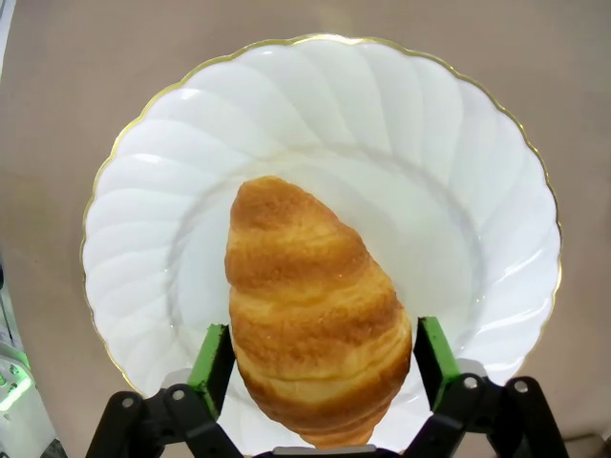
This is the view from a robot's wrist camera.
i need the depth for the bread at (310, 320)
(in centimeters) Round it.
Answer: 11 centimeters.
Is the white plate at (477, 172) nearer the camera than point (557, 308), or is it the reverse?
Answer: Closer: the white plate at (477, 172)
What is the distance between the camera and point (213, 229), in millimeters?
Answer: That's 132 millimeters.
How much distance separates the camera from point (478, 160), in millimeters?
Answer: That's 117 millimeters.
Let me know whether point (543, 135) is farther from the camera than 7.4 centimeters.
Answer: yes
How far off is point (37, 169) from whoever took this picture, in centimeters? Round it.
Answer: Approximately 13 centimeters.
